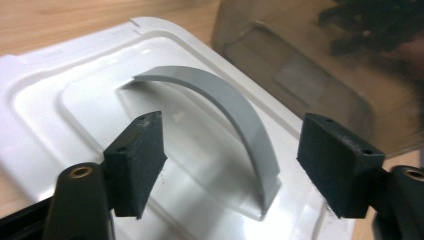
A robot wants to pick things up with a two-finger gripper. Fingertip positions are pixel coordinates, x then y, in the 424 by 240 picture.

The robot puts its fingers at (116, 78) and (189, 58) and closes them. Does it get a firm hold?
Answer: No

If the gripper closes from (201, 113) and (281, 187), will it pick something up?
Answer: No

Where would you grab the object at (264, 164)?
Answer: [[188, 153], [282, 145]]

